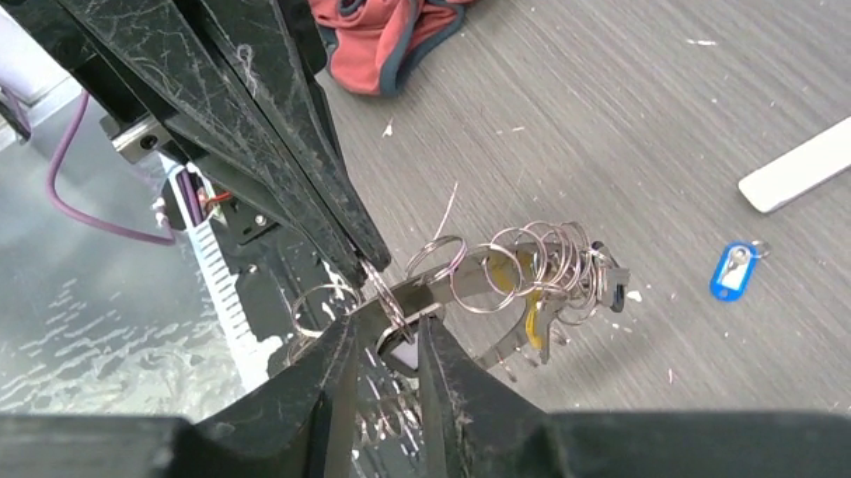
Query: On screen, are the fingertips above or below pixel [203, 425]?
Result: Above.
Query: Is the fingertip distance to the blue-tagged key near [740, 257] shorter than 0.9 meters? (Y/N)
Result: Y.
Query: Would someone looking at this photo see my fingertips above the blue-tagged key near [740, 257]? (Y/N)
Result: N.
